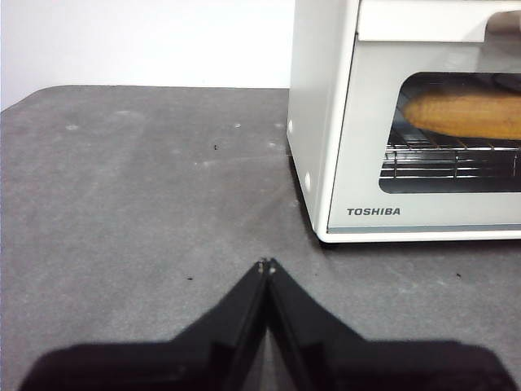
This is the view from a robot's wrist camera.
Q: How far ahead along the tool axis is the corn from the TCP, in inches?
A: 5.6 in
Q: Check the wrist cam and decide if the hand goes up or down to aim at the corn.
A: up
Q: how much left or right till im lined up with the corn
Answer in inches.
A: 5.0 in to the right
